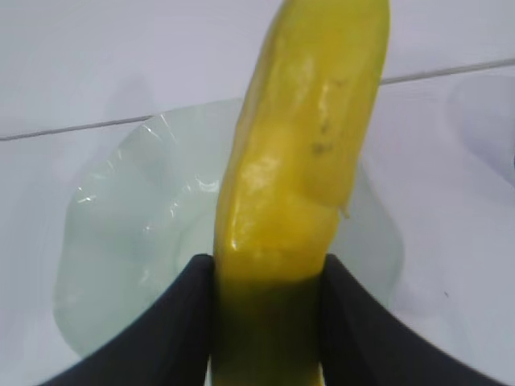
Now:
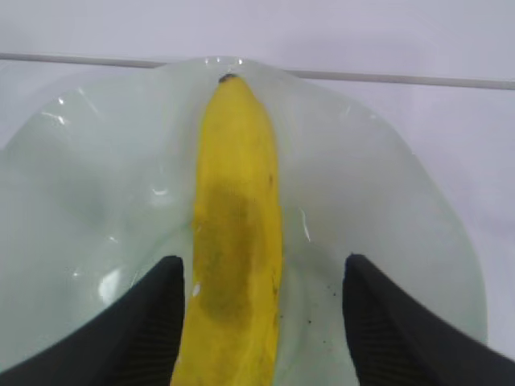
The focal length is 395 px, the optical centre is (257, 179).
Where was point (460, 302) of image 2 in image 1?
[392, 224]
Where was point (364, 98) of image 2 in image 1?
hidden
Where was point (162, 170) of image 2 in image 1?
[179, 174]
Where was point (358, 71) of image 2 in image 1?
hidden
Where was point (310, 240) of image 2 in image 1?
hidden
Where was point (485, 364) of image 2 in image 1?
on the gripper
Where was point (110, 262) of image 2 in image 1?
[159, 236]
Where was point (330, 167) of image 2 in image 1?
hidden
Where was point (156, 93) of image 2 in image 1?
[166, 127]
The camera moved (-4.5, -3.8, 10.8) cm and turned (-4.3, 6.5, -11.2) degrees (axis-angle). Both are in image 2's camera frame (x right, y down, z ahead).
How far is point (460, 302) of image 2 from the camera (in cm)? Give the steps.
Same point in image 1: (392, 224)
Lens distortion: small
Corrected for the turn = (392, 224) rotated by (4.3, -6.5, 11.2) degrees = (335, 214)
Shift in x = 335 - 460 = -125 px
Pixels from centre = 335 - 257 = 78 px
Depth = (focal length * move right - pixels from centre * move ahead) / shift = (395 * (-4.5) - 78 * 10.8) / (-125) = (-1777.5 - 842.4) / (-125) = -2619.9 / (-125) = 21.0 cm
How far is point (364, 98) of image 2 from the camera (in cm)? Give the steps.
Same point in image 1: hidden, so can't triangulate
Depth ~ 24.5 cm
